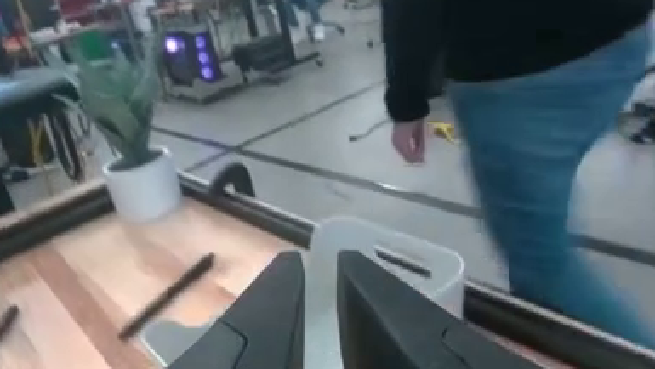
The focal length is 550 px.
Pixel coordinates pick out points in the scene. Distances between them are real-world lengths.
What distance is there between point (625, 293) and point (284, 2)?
4245mm

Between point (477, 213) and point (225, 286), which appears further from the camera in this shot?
point (477, 213)

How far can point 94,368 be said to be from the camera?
462 millimetres

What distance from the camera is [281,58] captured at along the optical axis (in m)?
5.192

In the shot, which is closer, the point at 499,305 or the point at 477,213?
the point at 499,305

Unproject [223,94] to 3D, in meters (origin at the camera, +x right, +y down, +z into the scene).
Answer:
(-0.975, -0.842, 5.073)

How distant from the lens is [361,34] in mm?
5713

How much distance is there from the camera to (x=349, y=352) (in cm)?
9.8

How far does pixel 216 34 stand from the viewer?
16.589ft

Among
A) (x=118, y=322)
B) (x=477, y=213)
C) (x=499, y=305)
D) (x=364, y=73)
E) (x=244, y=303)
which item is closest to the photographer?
(x=244, y=303)

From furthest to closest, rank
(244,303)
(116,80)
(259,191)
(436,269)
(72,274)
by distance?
(259,191) > (116,80) > (72,274) > (436,269) > (244,303)

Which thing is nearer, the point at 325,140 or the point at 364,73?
the point at 325,140

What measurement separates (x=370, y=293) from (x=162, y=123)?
187.77 inches

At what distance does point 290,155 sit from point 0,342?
284.5 centimetres

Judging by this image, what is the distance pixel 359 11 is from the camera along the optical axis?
5608mm

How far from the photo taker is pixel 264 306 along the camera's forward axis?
3.13 inches

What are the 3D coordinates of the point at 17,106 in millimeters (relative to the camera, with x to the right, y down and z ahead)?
(-649, -164, 1088)

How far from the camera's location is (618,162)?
2488 mm

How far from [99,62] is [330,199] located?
205.5 cm

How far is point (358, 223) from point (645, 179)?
2.236 m

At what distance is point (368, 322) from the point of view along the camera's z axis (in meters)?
0.085

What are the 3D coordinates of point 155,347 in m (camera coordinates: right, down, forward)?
(-0.115, 0.109, 0.360)

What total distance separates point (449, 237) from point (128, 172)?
1.663 m
